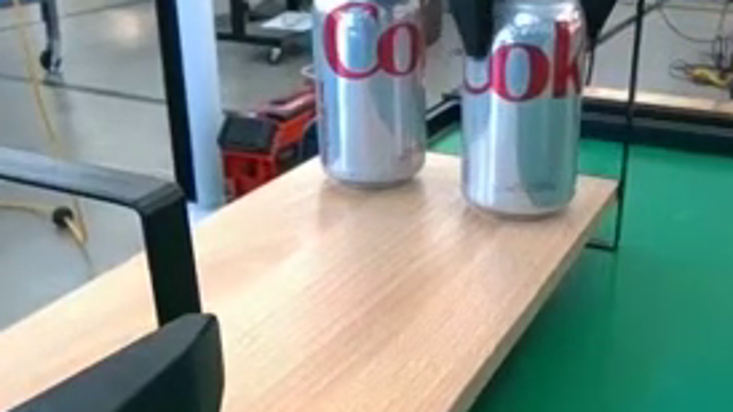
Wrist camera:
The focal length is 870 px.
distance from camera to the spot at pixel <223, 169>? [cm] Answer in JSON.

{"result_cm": 119.6}

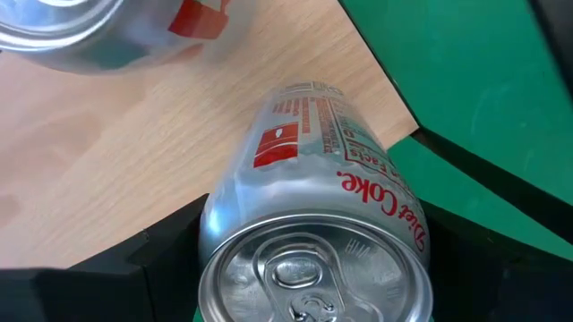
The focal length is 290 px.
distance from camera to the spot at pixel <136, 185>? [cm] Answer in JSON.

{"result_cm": 22.6}

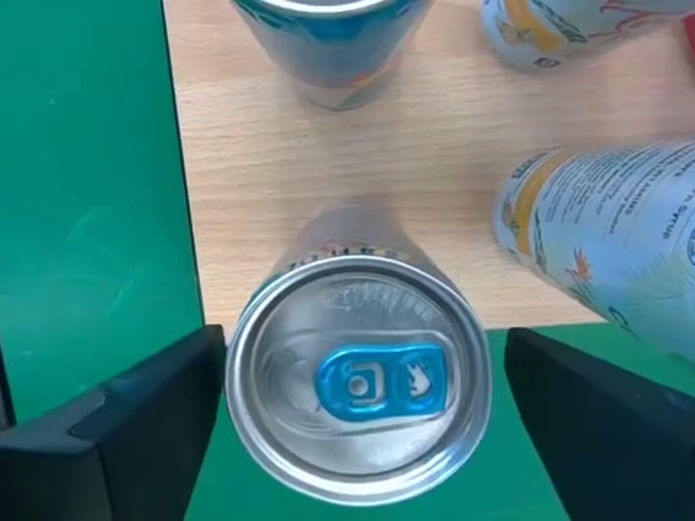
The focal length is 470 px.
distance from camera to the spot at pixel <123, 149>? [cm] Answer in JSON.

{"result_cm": 25.9}

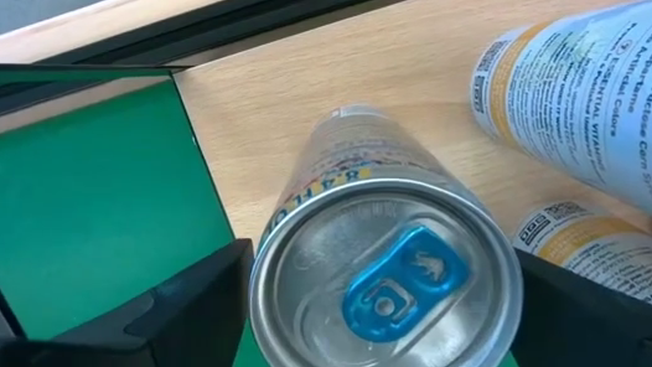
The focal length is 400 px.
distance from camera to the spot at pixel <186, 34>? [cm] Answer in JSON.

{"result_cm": 22.1}

